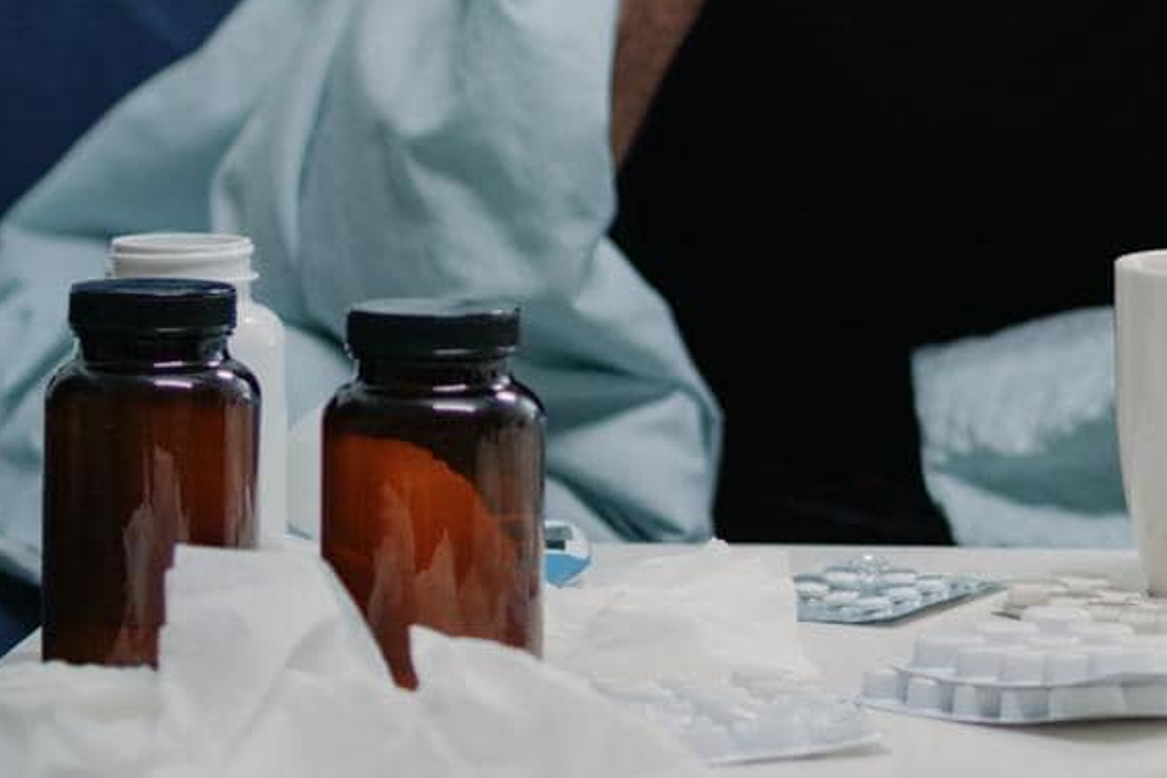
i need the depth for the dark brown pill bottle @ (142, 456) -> 1.231 meters
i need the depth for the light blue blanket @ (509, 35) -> 1.816 meters
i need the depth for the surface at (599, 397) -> 1.838 meters
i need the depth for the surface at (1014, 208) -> 1.954 meters
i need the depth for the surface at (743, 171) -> 1.969 meters
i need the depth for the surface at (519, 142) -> 1.803 meters
